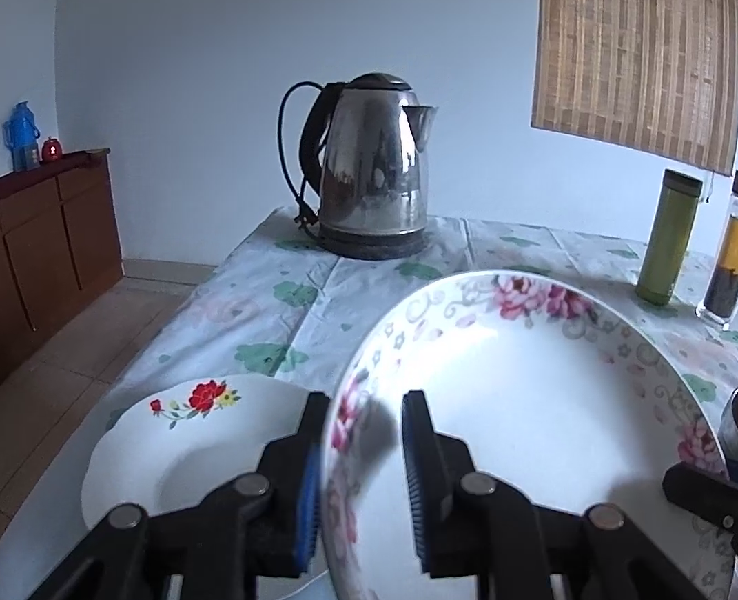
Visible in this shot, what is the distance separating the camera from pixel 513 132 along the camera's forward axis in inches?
65.34

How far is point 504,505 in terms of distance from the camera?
0.230 ft

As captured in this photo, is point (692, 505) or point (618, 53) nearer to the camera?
point (692, 505)

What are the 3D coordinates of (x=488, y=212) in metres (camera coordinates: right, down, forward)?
(0.545, -0.401, 1.846)

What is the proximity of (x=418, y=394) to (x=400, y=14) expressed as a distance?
183.5cm

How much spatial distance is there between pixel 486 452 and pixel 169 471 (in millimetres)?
211

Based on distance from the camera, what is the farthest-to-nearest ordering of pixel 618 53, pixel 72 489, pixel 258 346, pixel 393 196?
pixel 618 53
pixel 393 196
pixel 258 346
pixel 72 489

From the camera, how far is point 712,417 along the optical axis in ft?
0.972

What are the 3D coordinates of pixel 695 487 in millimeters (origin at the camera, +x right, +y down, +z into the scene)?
(131, 76, 119)

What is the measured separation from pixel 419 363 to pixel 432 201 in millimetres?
1799

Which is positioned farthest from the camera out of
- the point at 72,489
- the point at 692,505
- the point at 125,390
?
the point at 125,390

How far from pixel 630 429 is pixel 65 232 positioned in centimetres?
228.2

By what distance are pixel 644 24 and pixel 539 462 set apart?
214.6 centimetres

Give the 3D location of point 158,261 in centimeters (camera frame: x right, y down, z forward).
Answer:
(-121.8, -22.4, 221.4)

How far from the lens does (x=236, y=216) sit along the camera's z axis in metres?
2.024

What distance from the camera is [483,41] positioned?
1491 millimetres

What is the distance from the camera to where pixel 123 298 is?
2.022 meters

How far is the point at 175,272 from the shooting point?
2.195 metres

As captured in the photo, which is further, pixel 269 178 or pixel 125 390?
pixel 269 178

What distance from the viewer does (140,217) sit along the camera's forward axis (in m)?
2.101

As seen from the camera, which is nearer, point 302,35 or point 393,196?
point 393,196

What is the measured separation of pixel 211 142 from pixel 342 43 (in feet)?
2.594

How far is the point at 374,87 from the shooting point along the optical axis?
1.661ft
